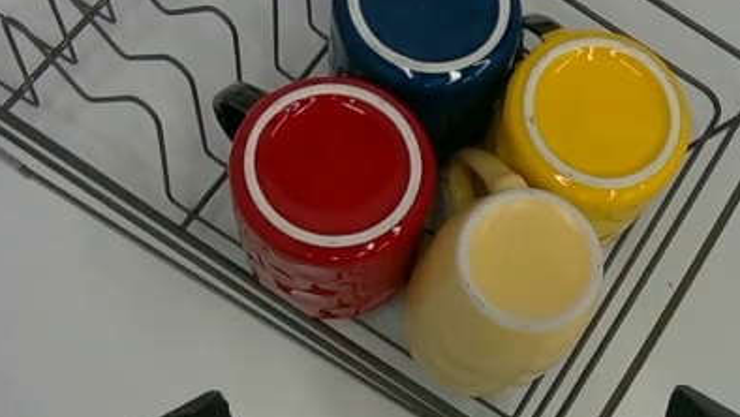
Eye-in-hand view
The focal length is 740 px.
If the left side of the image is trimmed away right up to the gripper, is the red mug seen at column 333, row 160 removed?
yes
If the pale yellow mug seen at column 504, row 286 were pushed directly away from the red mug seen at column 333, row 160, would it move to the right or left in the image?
right
